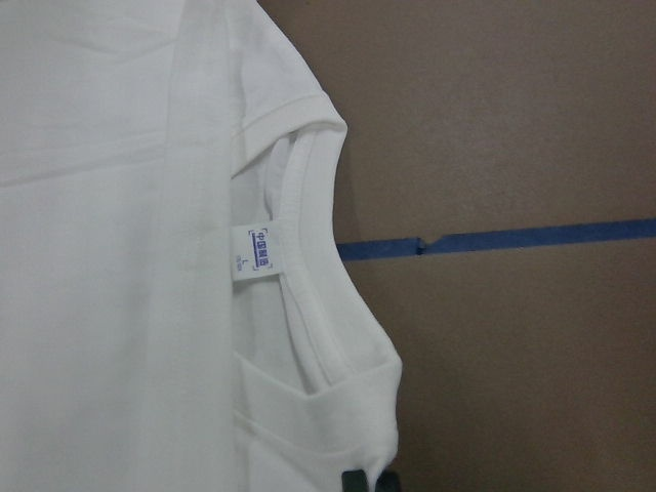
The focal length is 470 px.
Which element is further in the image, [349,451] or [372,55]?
[372,55]

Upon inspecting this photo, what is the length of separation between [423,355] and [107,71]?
0.866 ft

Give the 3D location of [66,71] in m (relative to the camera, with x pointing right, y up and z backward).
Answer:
(-0.173, 0.114, -0.311)

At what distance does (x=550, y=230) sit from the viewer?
23.6 centimetres

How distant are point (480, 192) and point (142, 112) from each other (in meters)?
0.202

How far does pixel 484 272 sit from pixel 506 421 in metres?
0.068

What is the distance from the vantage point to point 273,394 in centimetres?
20.2

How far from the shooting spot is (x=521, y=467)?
7.65 inches

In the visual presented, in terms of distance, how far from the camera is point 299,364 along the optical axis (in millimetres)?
208

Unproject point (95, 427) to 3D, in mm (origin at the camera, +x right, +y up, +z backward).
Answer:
(-107, -84, -217)

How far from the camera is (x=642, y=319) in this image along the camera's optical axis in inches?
8.42

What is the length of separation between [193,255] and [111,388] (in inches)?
2.86

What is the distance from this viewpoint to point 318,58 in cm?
30.0

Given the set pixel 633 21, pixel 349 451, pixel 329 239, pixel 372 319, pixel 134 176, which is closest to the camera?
pixel 349 451

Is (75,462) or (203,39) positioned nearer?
(75,462)

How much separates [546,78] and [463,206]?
10.2 centimetres

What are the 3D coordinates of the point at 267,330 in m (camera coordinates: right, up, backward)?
(-0.029, -0.040, -0.221)

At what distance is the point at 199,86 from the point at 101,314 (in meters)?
0.138

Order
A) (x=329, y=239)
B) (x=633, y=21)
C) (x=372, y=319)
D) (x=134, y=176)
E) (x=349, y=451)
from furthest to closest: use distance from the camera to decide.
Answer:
(x=633, y=21) → (x=134, y=176) → (x=329, y=239) → (x=372, y=319) → (x=349, y=451)

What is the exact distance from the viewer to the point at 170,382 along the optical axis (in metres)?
0.215

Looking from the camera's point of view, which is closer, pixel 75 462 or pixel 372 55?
pixel 75 462

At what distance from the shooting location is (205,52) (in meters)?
0.287

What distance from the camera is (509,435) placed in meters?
0.200
